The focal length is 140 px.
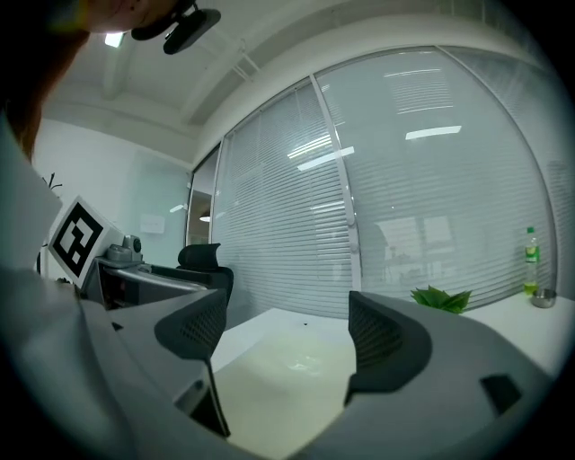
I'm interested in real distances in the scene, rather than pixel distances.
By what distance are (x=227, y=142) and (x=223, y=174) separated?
1.376 ft

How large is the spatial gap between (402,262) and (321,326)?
1.191ft

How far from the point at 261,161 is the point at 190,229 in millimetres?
1355

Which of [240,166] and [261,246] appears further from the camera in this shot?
[240,166]

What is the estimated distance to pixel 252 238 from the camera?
2.645 ft

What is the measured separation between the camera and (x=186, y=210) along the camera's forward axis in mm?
1589

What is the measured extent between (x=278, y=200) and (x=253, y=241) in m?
0.284

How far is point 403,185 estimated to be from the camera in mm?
401

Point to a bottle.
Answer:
[532, 261]

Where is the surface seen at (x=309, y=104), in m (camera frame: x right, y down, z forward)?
(0.136, -0.810, 0.706)

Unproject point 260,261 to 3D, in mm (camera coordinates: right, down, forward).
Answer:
(-163, 195, 747)

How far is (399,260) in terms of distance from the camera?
0.389 m

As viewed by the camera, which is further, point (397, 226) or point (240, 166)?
point (240, 166)

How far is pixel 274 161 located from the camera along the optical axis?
0.797 metres

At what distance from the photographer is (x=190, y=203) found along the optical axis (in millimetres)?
1606

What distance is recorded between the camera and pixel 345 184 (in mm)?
519

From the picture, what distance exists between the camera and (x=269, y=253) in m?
0.719

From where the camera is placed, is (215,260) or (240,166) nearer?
(215,260)
